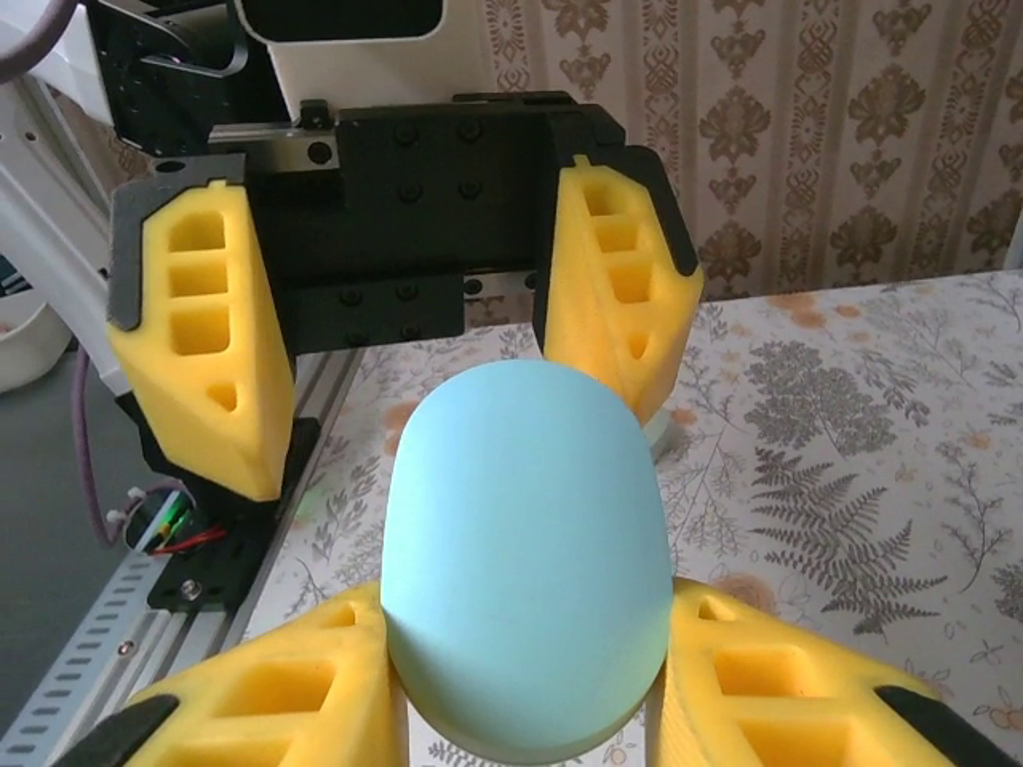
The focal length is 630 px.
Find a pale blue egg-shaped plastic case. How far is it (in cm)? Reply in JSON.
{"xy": [528, 574], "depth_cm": 8.0}
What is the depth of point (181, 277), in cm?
12.0
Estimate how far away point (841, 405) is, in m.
0.496
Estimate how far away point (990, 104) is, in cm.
59.2
